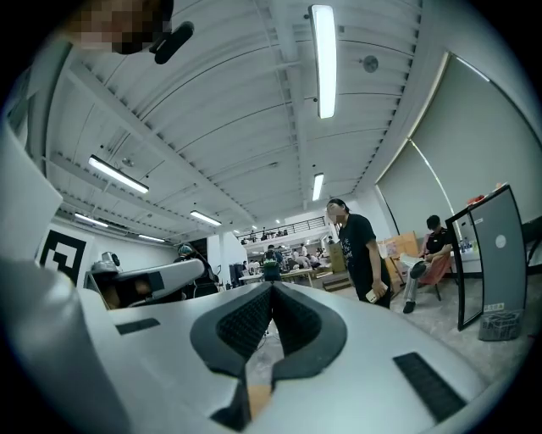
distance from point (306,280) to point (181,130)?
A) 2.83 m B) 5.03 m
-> B) 5.03 m
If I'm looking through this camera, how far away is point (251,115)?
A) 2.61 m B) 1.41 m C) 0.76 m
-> B) 1.41 m
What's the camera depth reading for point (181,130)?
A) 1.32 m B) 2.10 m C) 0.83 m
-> A) 1.32 m
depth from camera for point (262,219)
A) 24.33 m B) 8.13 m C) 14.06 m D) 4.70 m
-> D) 4.70 m
